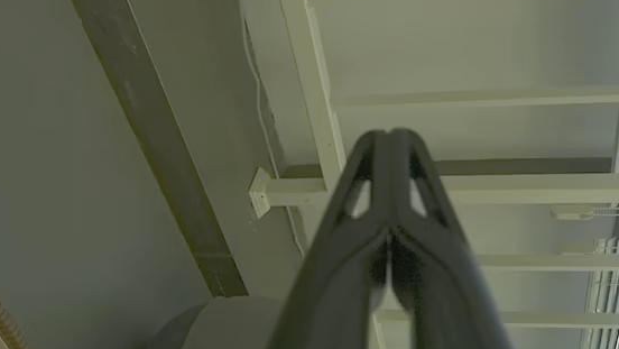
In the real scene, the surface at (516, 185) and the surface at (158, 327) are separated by 25.2 inches, point to point.
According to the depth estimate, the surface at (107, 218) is 30.4 inches from the camera.
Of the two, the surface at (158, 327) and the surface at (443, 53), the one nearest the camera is the surface at (158, 327).
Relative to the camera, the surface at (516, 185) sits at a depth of 37.6 inches.
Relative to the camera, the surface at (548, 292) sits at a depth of 46.6 inches.
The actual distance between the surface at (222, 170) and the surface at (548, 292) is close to 30.0 inches.
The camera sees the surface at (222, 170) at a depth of 37.1 inches.
